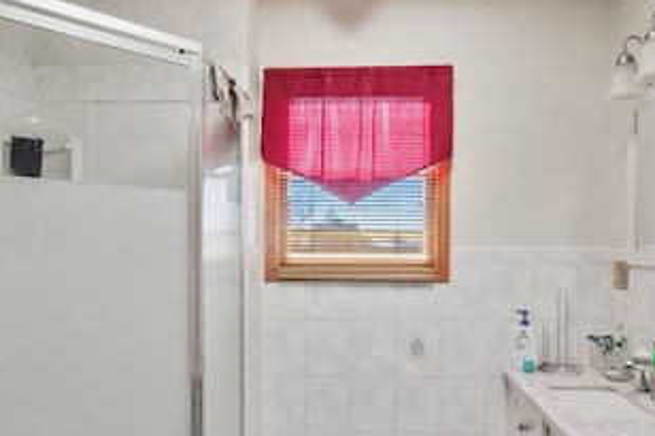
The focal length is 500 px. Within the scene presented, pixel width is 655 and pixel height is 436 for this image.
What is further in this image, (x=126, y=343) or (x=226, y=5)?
(x=226, y=5)

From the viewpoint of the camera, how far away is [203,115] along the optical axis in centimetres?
162

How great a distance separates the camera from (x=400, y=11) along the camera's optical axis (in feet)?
7.34

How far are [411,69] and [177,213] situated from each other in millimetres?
1199

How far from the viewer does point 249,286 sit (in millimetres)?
2094

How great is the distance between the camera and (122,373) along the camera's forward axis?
55.2 inches

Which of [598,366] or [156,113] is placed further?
[598,366]

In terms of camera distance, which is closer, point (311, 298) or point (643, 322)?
point (643, 322)

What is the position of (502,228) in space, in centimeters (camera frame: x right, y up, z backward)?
(77, -6, -210)

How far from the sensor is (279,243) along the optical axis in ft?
7.32

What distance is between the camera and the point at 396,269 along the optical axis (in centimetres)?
214

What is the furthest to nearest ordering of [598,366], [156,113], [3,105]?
[598,366] > [156,113] > [3,105]

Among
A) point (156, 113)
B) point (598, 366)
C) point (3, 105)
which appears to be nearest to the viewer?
point (3, 105)

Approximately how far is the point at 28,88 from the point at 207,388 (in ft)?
3.16

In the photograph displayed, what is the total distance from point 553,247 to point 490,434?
85 cm

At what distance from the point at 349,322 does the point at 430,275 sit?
404 mm

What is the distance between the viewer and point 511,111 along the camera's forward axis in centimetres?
214

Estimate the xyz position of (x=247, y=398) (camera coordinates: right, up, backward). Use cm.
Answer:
(-31, -75, -203)

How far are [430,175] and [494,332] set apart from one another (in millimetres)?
736

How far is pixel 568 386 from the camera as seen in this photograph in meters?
1.76

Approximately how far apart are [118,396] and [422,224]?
1.35 metres

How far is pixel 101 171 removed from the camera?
4.67 feet

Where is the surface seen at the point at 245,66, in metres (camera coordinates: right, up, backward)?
(-0.31, 0.59, -2.11)
